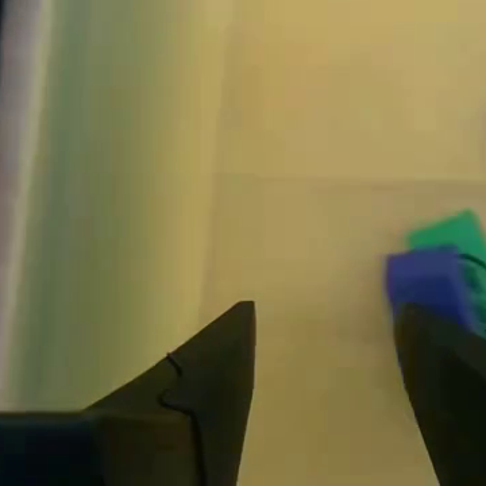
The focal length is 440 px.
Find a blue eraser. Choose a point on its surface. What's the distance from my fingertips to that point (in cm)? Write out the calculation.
Where the fingertips would meet: pixel (328, 323), depth: about 11.0 cm
Blue eraser: pixel (424, 270), depth: about 11.3 cm
Forward = object depth - fingertip depth = 11.3 - 11.0 = 0.3 cm
Right of the fingertips: about 2.5 cm
Down from the fingertips: about -1.3 cm
Total distance = sqrt(forward^2 + right^2 + down^2) = sqrt(0.3^2 + 2.5^2 + (-1.3)^2) = 2.8 cm
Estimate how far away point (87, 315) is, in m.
0.130
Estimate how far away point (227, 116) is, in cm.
13.6
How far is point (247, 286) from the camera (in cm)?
13.2
